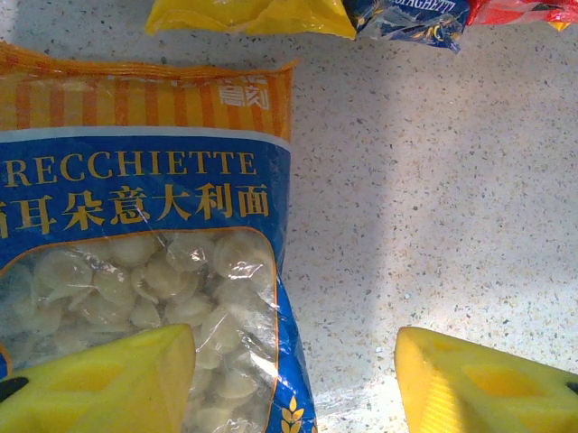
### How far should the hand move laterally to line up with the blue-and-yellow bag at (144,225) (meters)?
Something like 0.066 m to the left.

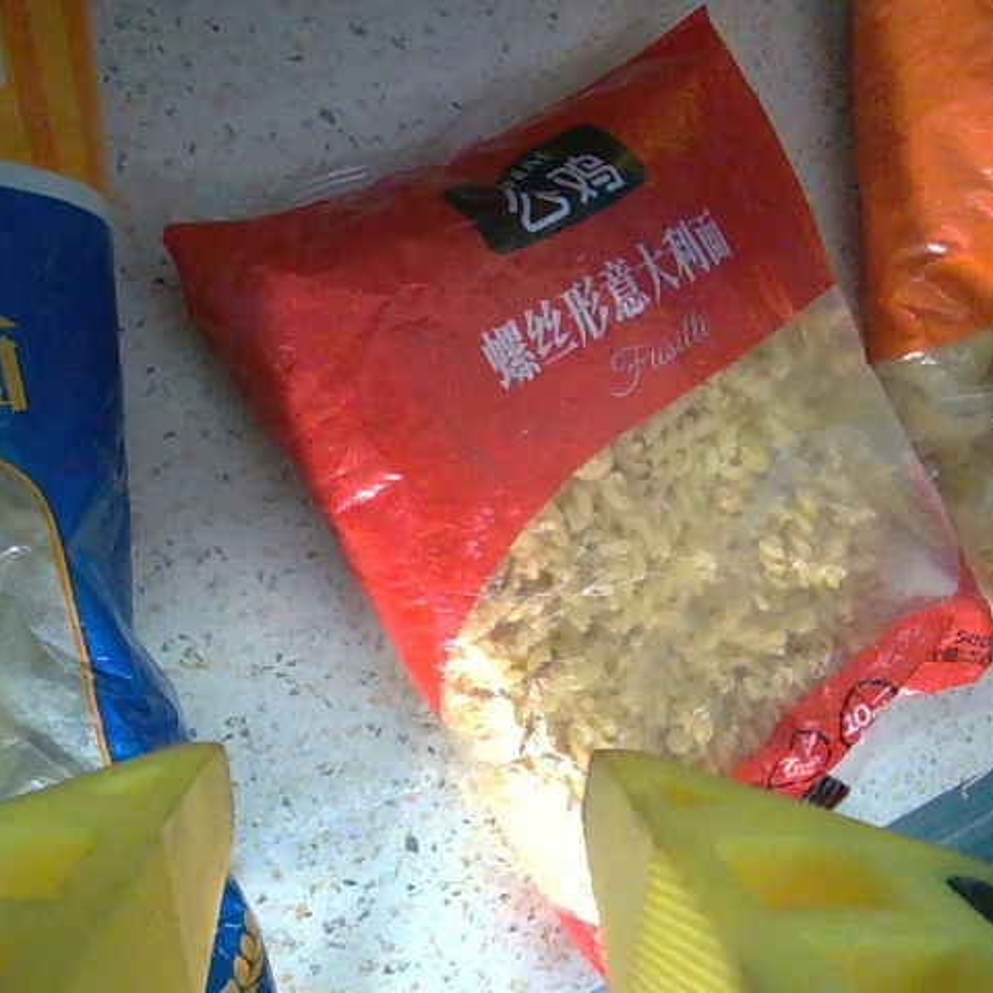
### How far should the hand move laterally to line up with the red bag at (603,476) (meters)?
Something like 0.045 m to the right.

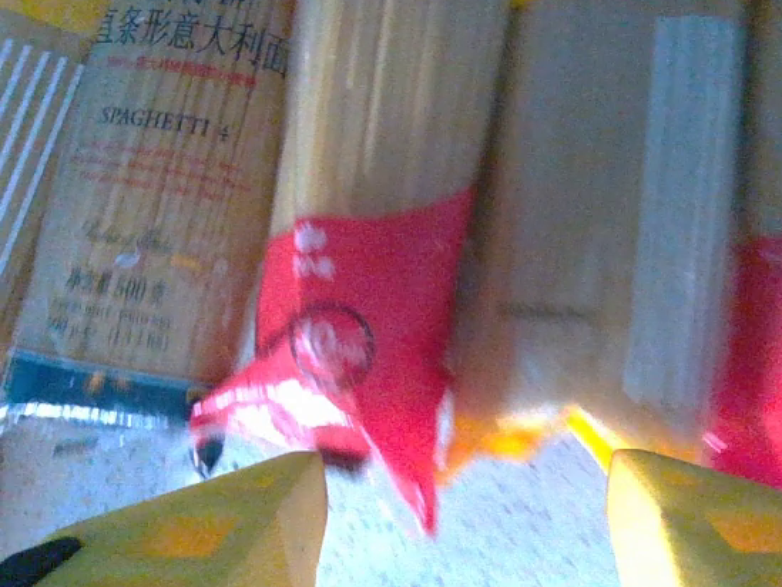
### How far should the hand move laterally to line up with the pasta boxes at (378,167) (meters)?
Something like 0.024 m to the left.

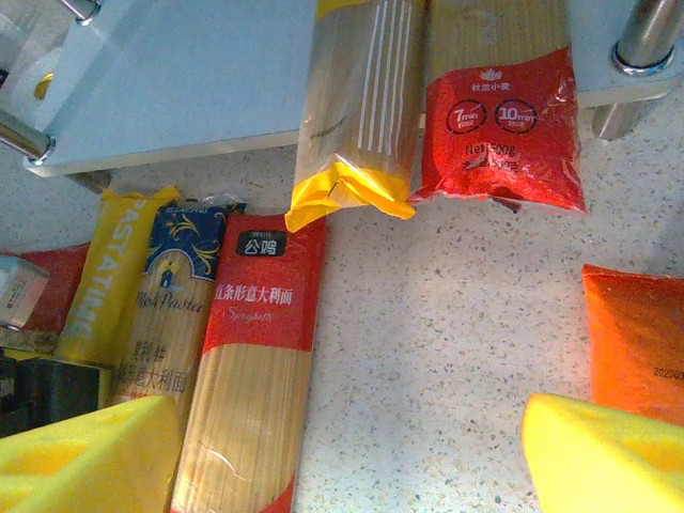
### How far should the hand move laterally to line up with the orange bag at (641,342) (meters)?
Something like 0.150 m to the right.

